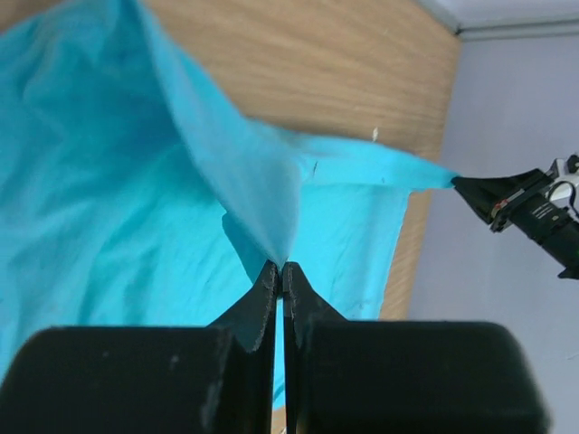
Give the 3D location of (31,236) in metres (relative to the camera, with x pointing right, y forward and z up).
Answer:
(-0.150, 0.204, -0.010)

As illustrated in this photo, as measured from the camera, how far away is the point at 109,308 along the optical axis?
25.0 cm

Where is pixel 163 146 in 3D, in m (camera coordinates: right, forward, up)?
(-0.090, 0.251, 0.052)

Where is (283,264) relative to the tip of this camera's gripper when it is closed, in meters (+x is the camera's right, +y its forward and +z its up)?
(0.001, -0.014, 0.001)

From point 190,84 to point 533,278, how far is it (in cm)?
73.2

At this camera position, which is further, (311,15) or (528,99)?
(528,99)

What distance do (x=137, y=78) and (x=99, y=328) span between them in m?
0.229

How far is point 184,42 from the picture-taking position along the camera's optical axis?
0.814 ft

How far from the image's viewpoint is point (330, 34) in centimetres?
36.9

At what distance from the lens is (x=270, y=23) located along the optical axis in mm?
305

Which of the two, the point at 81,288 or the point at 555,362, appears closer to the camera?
the point at 81,288

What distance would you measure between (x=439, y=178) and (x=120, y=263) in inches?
19.30

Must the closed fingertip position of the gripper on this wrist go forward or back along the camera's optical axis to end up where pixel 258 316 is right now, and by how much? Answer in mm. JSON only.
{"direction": "back", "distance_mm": 64}

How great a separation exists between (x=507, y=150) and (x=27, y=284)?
0.773 metres

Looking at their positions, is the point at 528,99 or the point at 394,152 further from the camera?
the point at 528,99

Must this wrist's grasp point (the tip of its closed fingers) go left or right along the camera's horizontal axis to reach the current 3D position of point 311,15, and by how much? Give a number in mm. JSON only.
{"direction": "right", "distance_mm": 24}

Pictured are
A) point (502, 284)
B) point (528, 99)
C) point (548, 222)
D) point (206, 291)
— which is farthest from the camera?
point (502, 284)

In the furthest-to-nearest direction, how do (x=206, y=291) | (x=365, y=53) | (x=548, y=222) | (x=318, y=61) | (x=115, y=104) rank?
(x=548, y=222) → (x=365, y=53) → (x=318, y=61) → (x=206, y=291) → (x=115, y=104)

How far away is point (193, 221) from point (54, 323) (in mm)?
116

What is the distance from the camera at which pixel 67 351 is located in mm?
32

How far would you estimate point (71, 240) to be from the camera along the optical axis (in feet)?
0.726

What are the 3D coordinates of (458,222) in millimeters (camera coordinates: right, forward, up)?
(356, 749, -8)

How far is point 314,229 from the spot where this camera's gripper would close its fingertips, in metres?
0.281

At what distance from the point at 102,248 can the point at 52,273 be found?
0.105ft

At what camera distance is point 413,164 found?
1.726 ft

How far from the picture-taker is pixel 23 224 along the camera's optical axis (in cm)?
20.0

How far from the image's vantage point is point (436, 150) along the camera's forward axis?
0.715m
